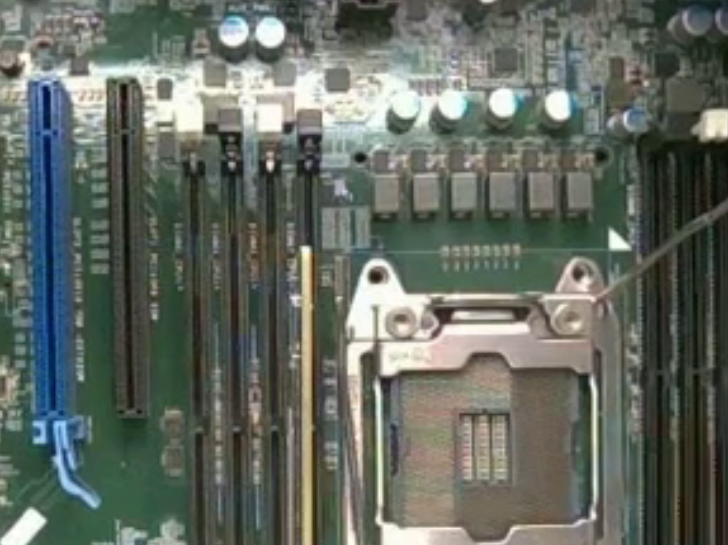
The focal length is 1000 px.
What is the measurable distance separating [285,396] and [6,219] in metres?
0.090

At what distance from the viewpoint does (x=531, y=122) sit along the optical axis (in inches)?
11.22

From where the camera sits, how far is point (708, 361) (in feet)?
0.931

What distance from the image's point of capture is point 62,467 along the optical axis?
248mm

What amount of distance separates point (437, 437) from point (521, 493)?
28mm

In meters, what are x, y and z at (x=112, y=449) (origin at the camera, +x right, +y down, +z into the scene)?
(-0.068, 0.048, 0.264)

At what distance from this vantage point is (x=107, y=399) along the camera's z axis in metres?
0.265

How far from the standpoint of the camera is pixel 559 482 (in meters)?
0.275

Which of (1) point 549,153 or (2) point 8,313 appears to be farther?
(1) point 549,153

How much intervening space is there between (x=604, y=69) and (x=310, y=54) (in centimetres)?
8.1

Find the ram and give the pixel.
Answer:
(305, 424)

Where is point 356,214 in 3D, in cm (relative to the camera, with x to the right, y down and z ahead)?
(-0.3, -1.5, 27.8)

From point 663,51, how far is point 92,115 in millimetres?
158

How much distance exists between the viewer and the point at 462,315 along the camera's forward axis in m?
0.275

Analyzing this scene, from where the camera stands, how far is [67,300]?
0.263 metres

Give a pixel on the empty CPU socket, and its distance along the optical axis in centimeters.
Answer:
(485,442), 27.3 centimeters

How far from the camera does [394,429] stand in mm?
271
